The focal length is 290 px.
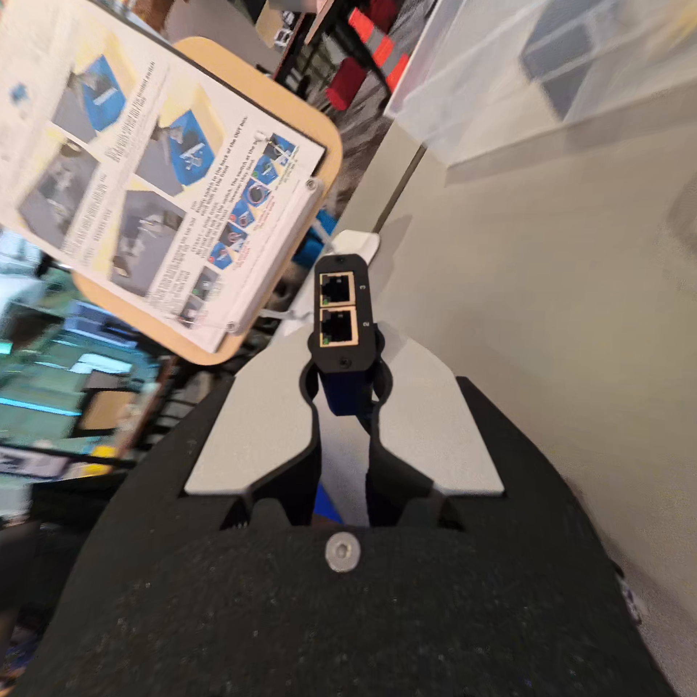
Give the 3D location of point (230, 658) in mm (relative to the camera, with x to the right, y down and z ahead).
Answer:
(-16, 41, 39)

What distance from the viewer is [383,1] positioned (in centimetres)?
332.6

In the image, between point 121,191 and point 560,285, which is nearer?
point 560,285

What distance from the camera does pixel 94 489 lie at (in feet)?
3.74

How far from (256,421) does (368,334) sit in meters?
0.05

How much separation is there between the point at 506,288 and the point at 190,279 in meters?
0.36

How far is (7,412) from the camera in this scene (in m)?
4.88

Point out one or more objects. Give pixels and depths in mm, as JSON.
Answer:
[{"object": "switch", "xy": [341, 313], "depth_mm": 106}, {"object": "instruction board", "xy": [151, 170], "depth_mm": 352}]

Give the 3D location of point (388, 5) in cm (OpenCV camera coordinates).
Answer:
(45.5, -392.0, 334.6)

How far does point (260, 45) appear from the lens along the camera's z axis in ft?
16.18

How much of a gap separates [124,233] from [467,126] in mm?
414

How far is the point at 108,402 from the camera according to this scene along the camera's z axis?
2.27 m

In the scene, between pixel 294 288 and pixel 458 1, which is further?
pixel 294 288

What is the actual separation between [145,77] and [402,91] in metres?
0.30

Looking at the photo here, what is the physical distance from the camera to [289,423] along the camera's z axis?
0.08 meters

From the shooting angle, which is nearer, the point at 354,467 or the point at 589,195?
the point at 589,195

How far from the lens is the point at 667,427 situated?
0.14 m

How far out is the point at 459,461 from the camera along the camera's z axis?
0.07m
